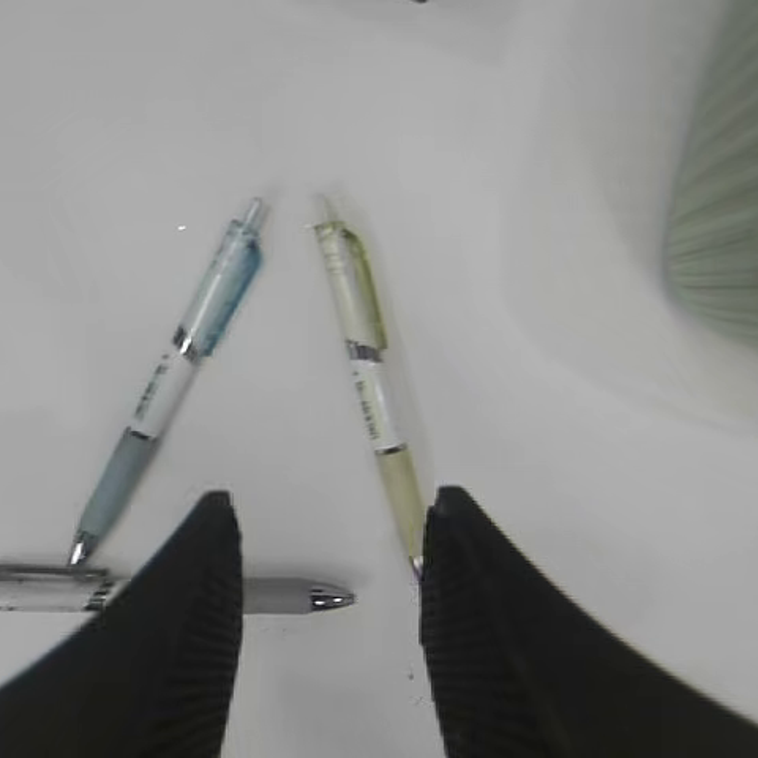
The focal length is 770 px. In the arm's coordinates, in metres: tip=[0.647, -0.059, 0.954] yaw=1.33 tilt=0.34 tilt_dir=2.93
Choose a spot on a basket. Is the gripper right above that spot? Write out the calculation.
Basket: at (736, 237)
Going straight down, the gripper lands at: (324, 380)
Error right in the image ≈ 0.109 m
Error up in the image ≈ 0.048 m
Image right, in the arm's axes = (cos(yaw), sin(yaw)) = (cos(1.33), sin(1.33)) = (0.238, 0.971)
Image up, in the arm's axes = (-sin(yaw), cos(yaw)) = (-0.971, 0.238)
Move = error right * image right + error up * image up = 0.109 * (0.238, 0.971) + 0.048 * (-0.971, 0.238) = (-0.021, 0.117) m
Goal = tip + move = (0.647, -0.059) + (-0.021, 0.117) = (0.626, 0.058) m
Length of the move = sqrt((-0.021)^2 + 0.117^2) = 0.119 m
Lined up (within 0.02 m)? 0.119 >= 0.02, so no
